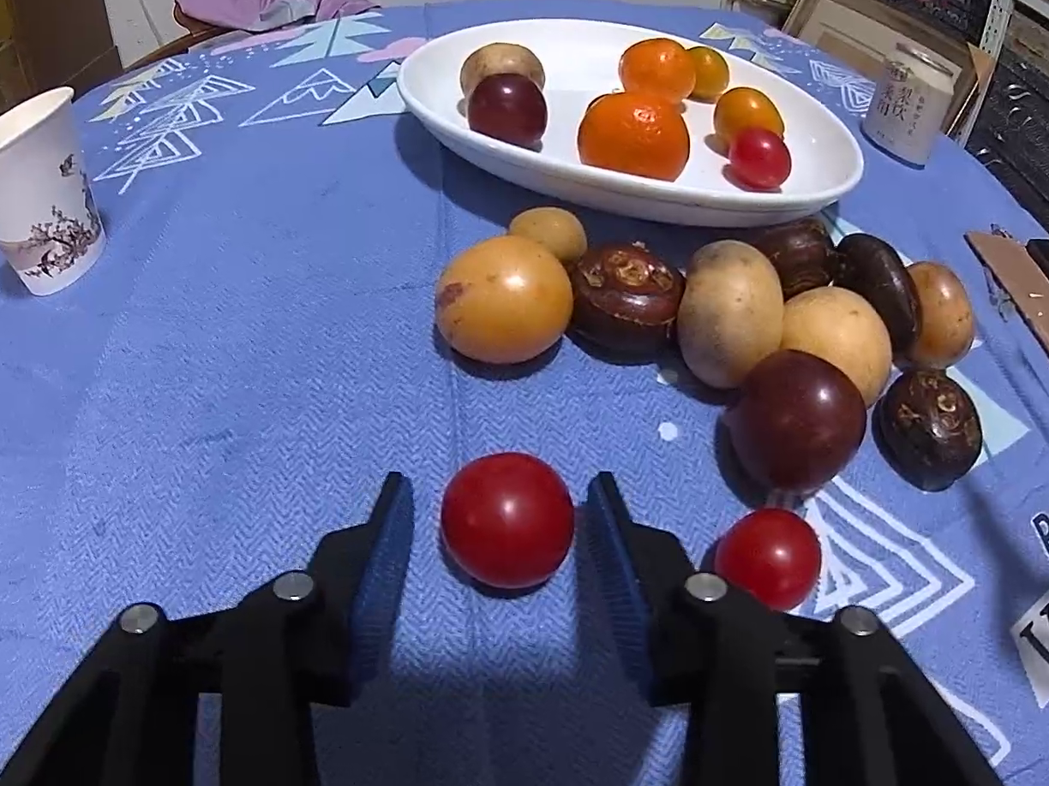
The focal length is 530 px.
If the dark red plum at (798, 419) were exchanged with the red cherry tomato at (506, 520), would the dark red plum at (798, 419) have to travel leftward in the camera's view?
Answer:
yes
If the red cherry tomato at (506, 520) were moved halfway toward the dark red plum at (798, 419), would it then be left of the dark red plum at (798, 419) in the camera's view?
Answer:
yes
